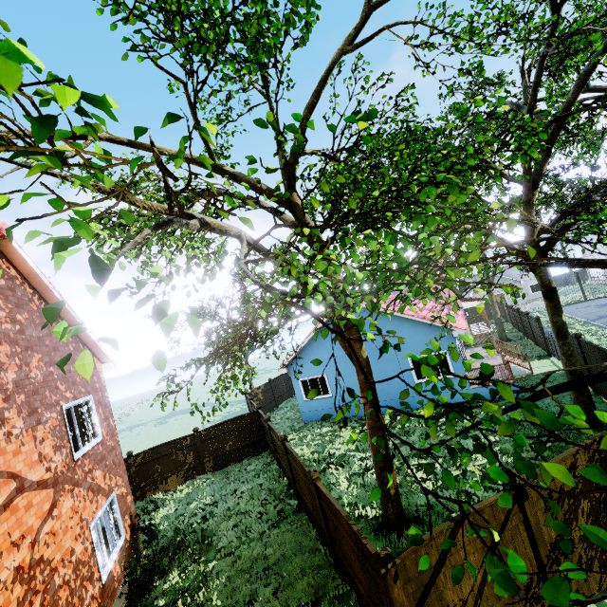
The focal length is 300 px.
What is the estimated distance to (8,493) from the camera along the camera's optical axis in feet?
17.0

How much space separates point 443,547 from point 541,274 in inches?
452

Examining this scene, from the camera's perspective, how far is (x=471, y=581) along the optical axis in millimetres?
4883

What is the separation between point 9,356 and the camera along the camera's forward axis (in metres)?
6.15

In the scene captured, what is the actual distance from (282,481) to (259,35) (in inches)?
547

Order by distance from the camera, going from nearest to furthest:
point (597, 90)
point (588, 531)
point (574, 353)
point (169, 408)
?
point (588, 531) → point (574, 353) → point (597, 90) → point (169, 408)

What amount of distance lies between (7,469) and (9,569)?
149 centimetres

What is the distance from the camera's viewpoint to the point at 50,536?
5.95 m

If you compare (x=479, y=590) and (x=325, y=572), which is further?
(x=325, y=572)

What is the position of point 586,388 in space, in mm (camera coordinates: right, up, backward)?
(9875, -2961, -10586)

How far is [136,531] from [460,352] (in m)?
16.6

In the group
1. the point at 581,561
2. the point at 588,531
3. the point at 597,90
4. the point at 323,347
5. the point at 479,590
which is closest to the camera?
the point at 588,531

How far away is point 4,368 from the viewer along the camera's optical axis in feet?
19.3

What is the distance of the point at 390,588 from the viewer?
172 inches

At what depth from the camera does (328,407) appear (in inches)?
736

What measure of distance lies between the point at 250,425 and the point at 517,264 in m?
16.0

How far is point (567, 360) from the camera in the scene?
35.4 ft

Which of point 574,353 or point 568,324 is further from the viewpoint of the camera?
point 568,324

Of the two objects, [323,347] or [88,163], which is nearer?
[88,163]

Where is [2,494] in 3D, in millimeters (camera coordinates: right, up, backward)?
(-5011, -3180, -5051)

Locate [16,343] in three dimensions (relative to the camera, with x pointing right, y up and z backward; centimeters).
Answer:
(-611, -86, -646)

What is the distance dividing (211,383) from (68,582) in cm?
5910

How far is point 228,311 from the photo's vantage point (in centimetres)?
3266
